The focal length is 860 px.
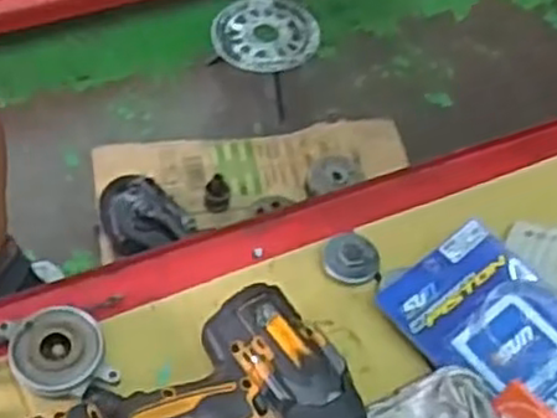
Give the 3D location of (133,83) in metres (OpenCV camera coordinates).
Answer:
(-0.319, -0.274, 1.885)

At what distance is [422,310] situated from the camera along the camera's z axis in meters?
0.770

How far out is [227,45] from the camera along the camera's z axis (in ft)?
5.878

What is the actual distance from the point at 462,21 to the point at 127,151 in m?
0.878

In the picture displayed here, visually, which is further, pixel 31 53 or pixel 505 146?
pixel 31 53

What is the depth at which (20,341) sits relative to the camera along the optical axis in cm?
69.3

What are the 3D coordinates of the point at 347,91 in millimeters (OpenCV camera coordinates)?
(155, -264, 1952)

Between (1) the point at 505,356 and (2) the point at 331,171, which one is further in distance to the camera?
(2) the point at 331,171

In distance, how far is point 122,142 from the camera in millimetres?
1744

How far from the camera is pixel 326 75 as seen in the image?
1.980 m

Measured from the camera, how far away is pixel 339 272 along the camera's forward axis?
796 mm

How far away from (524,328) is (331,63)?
1.320 meters

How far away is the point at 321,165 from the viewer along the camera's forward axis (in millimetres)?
1753

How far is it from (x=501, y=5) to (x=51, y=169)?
1183 millimetres

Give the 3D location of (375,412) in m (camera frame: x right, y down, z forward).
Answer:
(0.078, 0.164, 0.688)

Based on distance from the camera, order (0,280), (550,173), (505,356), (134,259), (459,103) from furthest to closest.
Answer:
(459,103), (0,280), (550,173), (134,259), (505,356)

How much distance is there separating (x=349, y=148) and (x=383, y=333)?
1.060 meters

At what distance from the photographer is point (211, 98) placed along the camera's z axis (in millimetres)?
1888

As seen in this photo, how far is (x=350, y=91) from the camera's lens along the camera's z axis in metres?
1.951

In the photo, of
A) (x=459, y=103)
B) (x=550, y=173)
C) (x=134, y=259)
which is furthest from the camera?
(x=459, y=103)

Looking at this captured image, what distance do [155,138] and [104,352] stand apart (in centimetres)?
114.7

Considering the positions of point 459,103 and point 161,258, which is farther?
point 459,103

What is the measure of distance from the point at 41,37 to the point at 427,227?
1319mm
